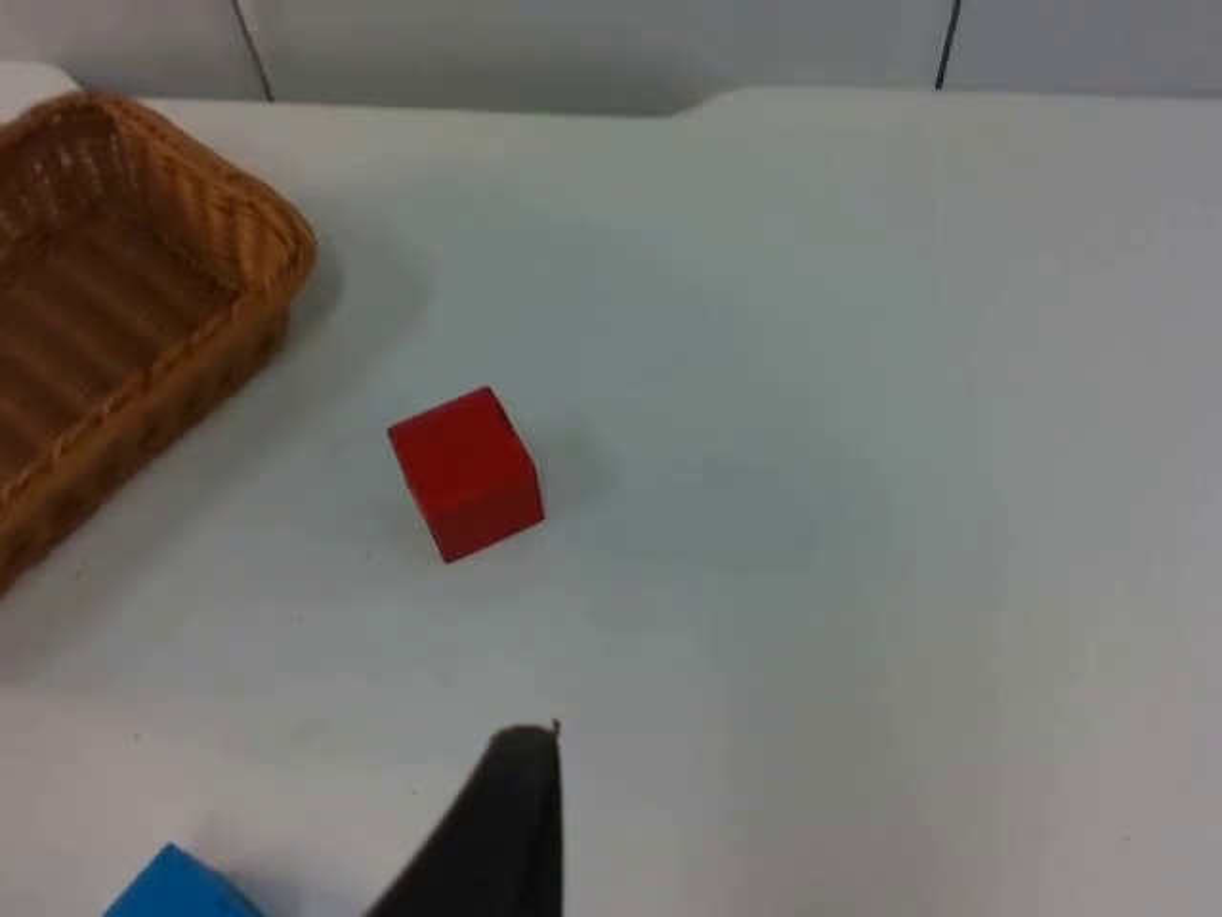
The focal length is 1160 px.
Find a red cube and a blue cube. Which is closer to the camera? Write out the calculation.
Red cube: pixel (468, 472), depth ~ 48.3 cm
Blue cube: pixel (178, 885), depth ~ 40.4 cm
Compare the depths: 40.4 < 48.3
Closer: blue cube
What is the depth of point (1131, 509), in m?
0.512
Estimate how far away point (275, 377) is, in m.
0.576
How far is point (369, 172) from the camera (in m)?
0.646
